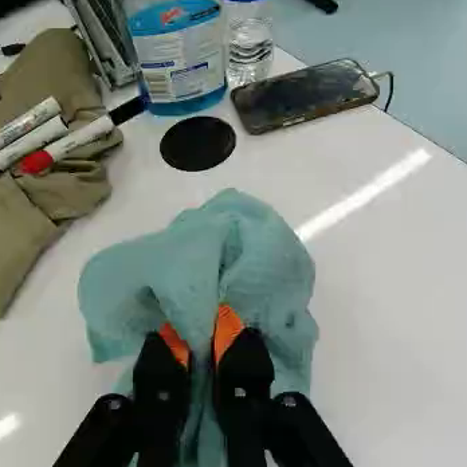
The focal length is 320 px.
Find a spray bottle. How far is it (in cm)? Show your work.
Position in the image: (176, 40)
Edges: (126, 27), (220, 10)
Size in the image = sqrt((220 - 126)**2 + (27 - 10)**2) = 96 px
Actual size ~ 9.6 cm
Distance from the camera = focal length * actual size / size in the image = 320 * 9.6 / 96 = 32.0 cm
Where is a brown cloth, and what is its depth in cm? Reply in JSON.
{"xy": [19, 200], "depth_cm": 33.6}
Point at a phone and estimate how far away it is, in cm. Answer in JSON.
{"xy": [306, 93], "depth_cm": 38.0}
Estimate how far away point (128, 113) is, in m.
0.429
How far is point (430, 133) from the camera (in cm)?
136.8
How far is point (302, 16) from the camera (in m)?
1.856
